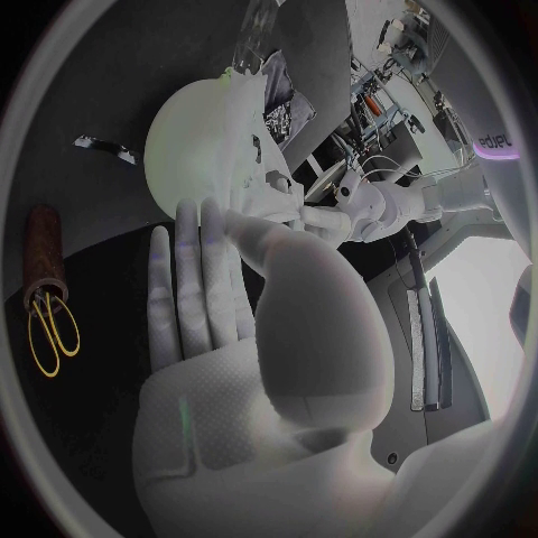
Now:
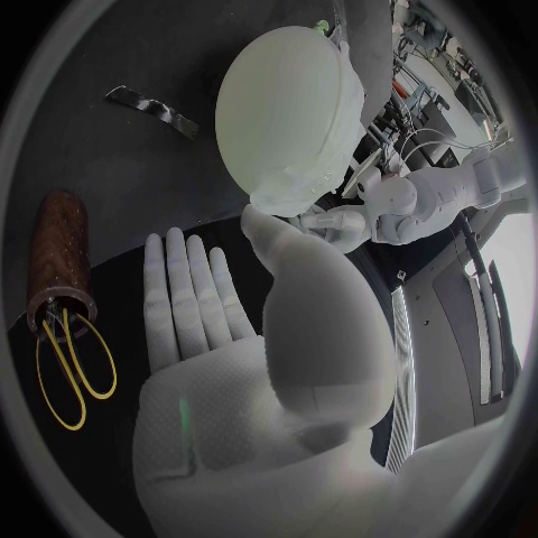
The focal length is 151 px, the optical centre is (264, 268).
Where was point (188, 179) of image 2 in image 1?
[137, 192]
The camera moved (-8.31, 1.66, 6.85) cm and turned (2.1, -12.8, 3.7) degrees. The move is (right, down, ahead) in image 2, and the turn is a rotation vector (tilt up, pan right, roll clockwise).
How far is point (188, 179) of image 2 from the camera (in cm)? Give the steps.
Same point in image 1: (137, 192)
Lens distortion: too large to triangulate
Estimated depth ≈ 20.5 cm
